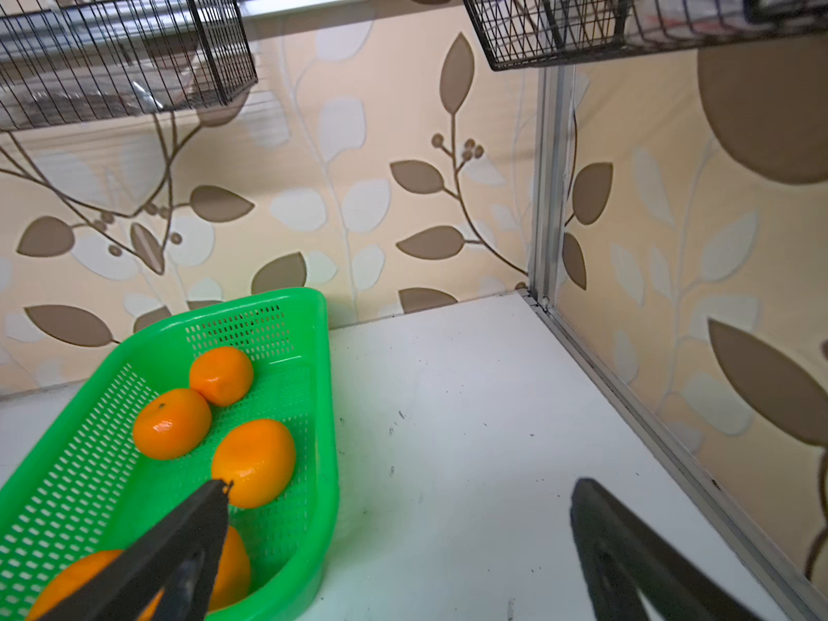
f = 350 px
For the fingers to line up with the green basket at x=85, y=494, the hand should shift 296 millimetres to the left.
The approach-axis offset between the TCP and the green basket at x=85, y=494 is 155 millimetres.
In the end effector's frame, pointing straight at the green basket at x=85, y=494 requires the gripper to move down.
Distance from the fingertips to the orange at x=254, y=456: 280 millimetres.
